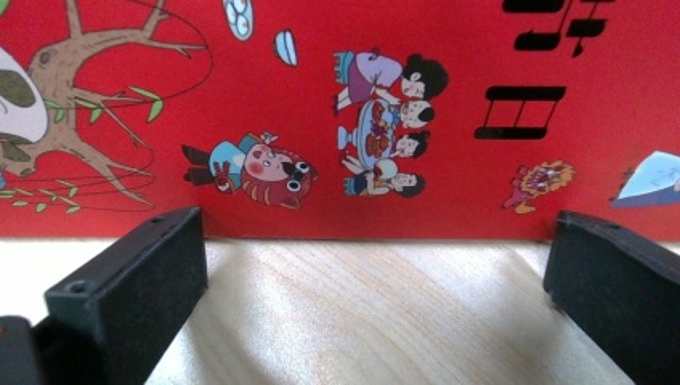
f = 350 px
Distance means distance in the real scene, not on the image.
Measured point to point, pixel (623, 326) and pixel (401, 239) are five centimetres apart.
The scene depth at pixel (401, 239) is ten centimetres.
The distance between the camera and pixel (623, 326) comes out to six centimetres.
